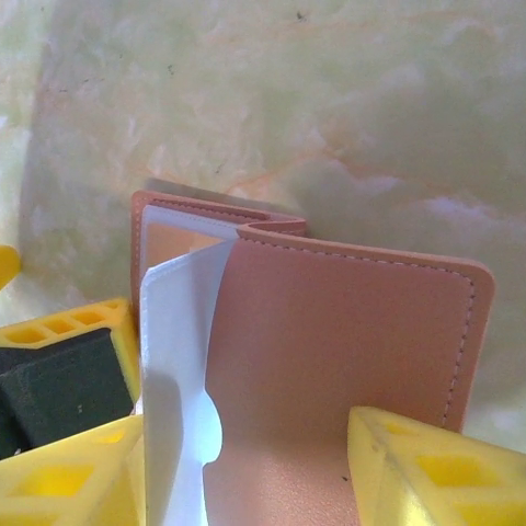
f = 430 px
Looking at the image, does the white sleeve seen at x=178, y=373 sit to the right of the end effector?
No.
